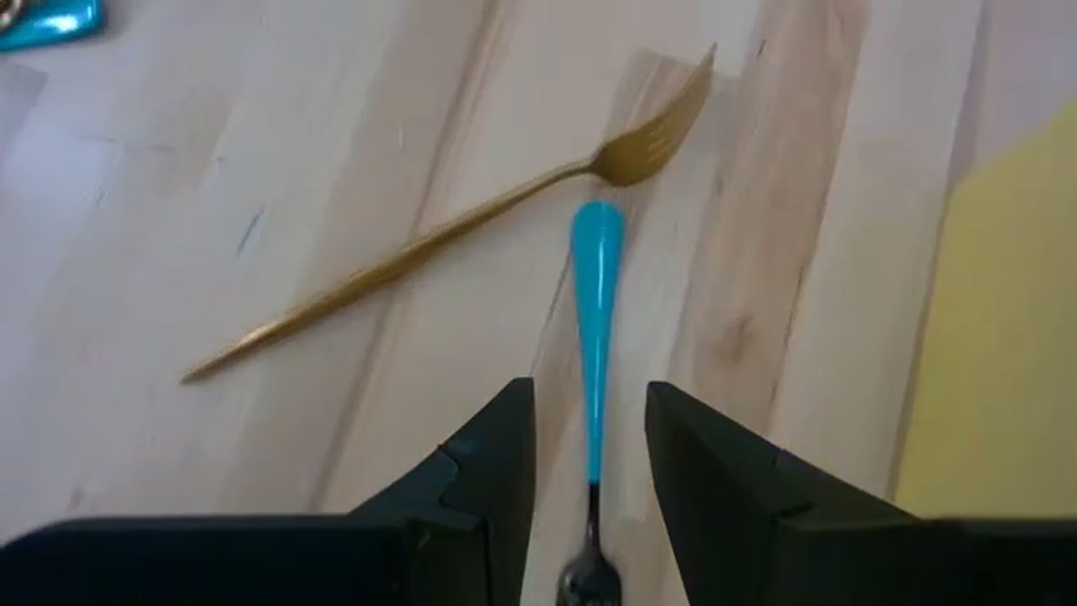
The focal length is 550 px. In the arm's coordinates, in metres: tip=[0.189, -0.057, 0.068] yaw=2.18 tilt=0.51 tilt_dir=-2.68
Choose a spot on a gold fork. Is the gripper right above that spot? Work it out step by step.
Gold fork: pixel (451, 233)
Where the gripper would land: (554, 399)
Gap right in the picture ~ -0.036 m
Gap up in the picture ~ 0.058 m
Picture right, in the arm's axes = (cos(yaw), sin(yaw)) = (cos(2.18), sin(2.18)) = (-0.572, 0.820)
Picture up, in the arm's axes = (-sin(yaw), cos(yaw)) = (-0.820, -0.572)
Move = gap right * picture right + gap up * picture up = -0.036 * (-0.572, 0.820) + 0.058 * (-0.820, -0.572) = (-0.027, -0.063) m
Target = tip + move = (0.189, -0.057) + (-0.027, -0.063) = (0.162, -0.120) m
Distance to move = sqrt((-0.027)**2 + (-0.063)**2) = 0.069 m
Lined up (within 0.02 m)? 0.069 >= 0.02, so no
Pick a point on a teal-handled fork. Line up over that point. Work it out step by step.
Teal-handled fork: pixel (593, 364)
Where the gripper would land: (554, 399)
Gap right in the picture ~ 0.013 m
Gap up in the picture ~ 0.012 m
Picture right, in the arm's axes = (cos(yaw), sin(yaw)) = (cos(2.18), sin(2.18)) = (-0.572, 0.820)
Picture up, in the arm's axes = (-sin(yaw), cos(yaw)) = (-0.820, -0.572)
Move = gap right * picture right + gap up * picture up = 0.013 * (-0.572, 0.820) + 0.012 * (-0.820, -0.572) = (-0.017, 0.004) m
Target = tip + move = (0.189, -0.057) + (-0.017, 0.004) = (0.172, -0.053) m
Distance to move = sqrt((-0.017)**2 + 0.004**2) = 0.017 m
Lined up before the move (within 0.02 m)? 0.017 < 0.02, so yes
